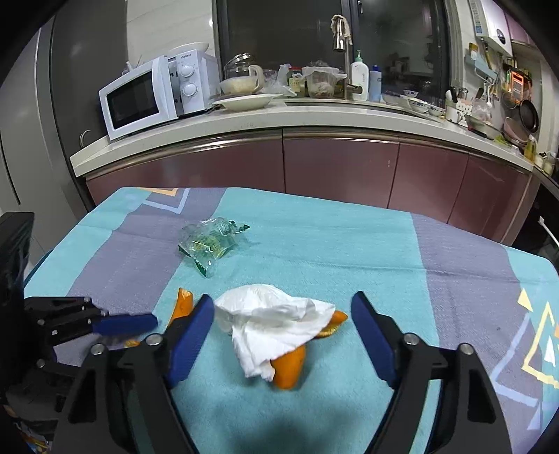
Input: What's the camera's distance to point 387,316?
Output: approximately 9.1 centimeters
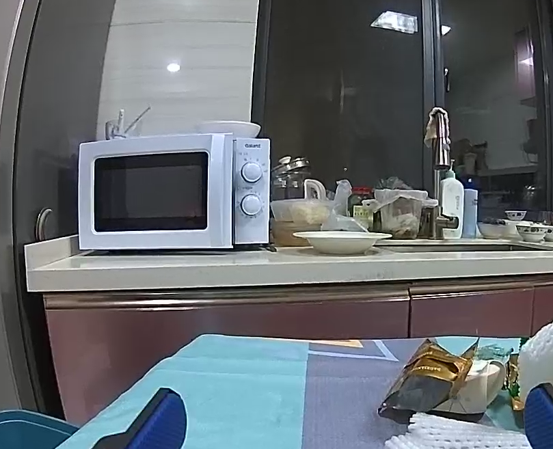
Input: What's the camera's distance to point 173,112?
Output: approximately 127.6 centimeters
